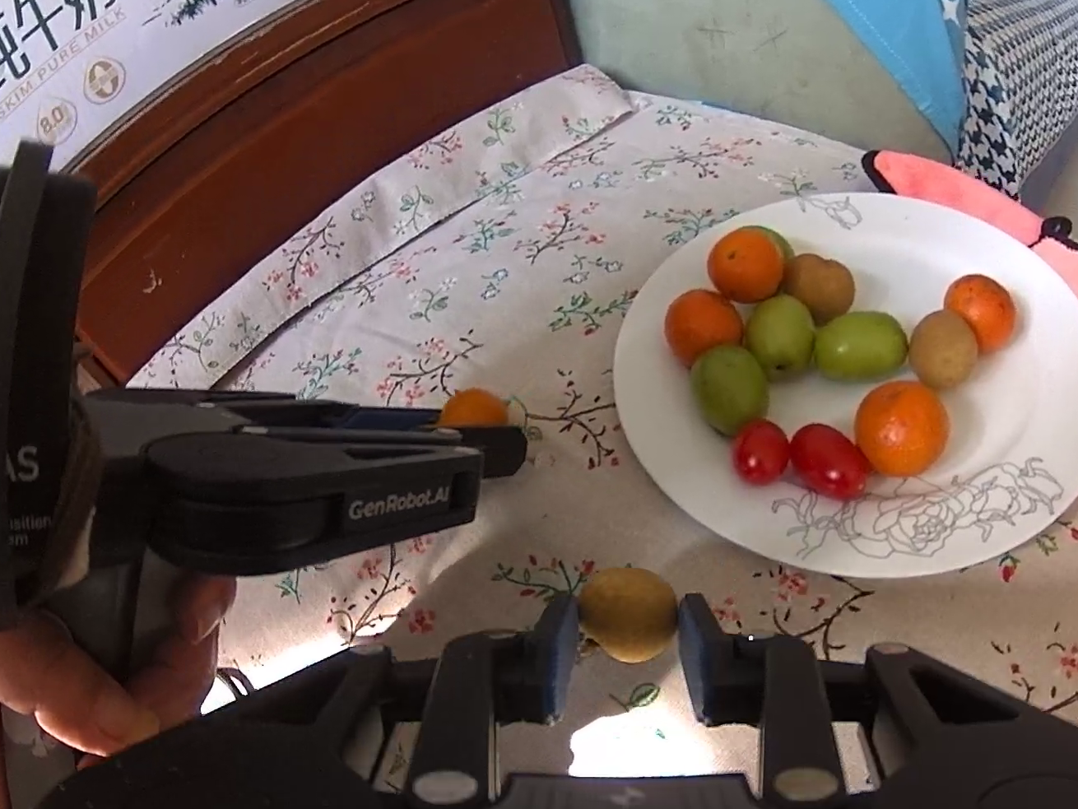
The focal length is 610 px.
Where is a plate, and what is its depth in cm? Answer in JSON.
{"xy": [1035, 437], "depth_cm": 18.4}
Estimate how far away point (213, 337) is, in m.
0.32
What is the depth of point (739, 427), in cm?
21.3
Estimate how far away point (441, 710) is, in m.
0.07
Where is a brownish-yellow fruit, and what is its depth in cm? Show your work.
Location: (629, 608)
Edges: (623, 661), (630, 567)
Size in the image = sqrt((630 - 623)**2 + (661 - 567)**2) = 94 px
Actual size ~ 2.2 cm
Depth = focal length * actual size / size in the image = 610 * 2.2 / 94 = 14.3 cm
